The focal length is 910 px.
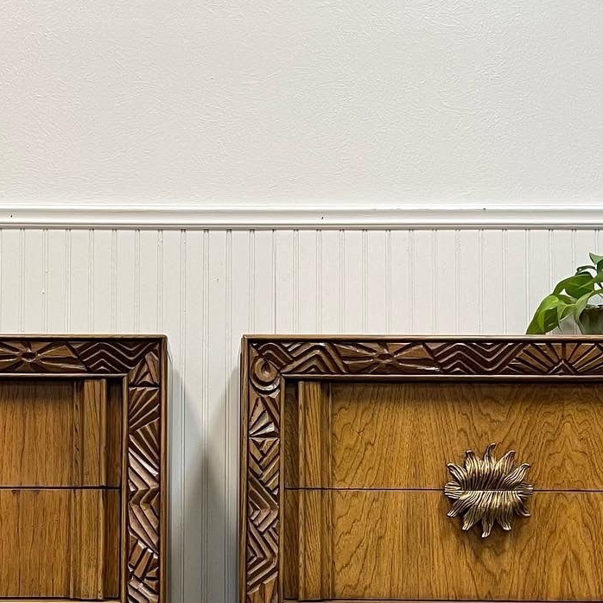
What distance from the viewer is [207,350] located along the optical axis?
1.68m

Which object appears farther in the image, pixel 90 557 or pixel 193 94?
pixel 193 94

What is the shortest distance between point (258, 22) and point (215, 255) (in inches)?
17.9

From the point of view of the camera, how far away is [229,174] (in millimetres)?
1743

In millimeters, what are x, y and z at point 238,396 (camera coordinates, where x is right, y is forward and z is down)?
(-117, 1656, 176)

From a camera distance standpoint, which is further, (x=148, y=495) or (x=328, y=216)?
(x=328, y=216)

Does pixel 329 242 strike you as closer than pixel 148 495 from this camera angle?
No

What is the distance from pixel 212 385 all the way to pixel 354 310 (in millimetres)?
302

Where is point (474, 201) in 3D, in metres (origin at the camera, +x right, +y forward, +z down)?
(0.32, 1.78, -0.18)

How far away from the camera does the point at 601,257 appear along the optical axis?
1537mm

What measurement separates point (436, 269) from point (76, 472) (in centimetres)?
80

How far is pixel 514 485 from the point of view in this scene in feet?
4.38

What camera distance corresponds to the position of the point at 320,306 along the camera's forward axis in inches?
67.7

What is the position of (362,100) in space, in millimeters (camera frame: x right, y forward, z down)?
(111, 1787, -377)

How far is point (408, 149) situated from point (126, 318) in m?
0.62

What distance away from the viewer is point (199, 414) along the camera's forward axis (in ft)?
5.44

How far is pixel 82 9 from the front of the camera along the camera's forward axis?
1752 mm

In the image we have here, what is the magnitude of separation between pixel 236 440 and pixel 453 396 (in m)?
0.47

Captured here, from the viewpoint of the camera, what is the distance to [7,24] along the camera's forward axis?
174 cm

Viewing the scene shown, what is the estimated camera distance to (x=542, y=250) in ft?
5.83

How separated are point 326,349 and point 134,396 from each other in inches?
11.2
